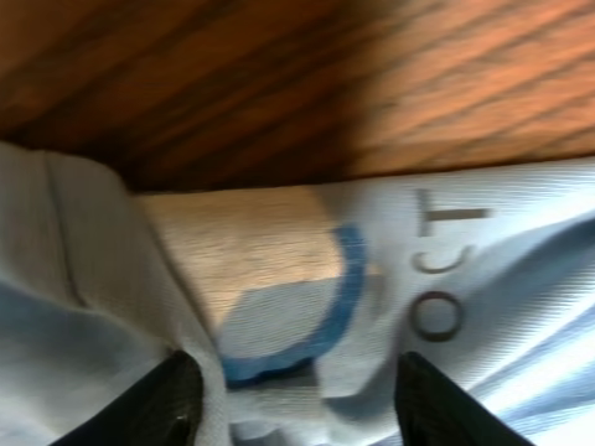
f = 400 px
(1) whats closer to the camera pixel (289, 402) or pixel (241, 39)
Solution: Pixel (241, 39).
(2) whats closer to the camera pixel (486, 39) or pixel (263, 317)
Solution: Pixel (486, 39).
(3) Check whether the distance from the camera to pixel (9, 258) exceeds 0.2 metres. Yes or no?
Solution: No.
